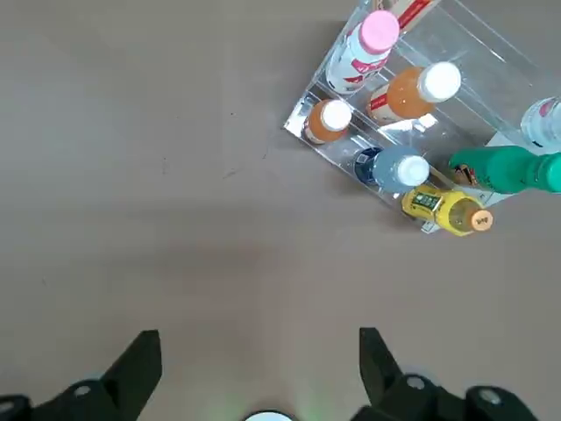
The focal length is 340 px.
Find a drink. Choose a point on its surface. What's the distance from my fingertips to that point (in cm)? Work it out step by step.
Where the fingertips would meet: at (263, 330), depth ≈ 15.6 cm
Drink: at (412, 94), depth ≈ 38.5 cm
Forward = object depth - fingertip depth = 38.5 - 15.6 = 22.9 cm
Right of the fingertips ≈ 15.8 cm
Down from the fingertips ≈ -18.9 cm
Distance = √(forward² + right² + down²) = √(22.9² + 15.8² + (-18.9)²) = 33.6 cm
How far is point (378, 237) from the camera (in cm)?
67.8
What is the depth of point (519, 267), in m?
0.687
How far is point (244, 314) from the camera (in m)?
0.703
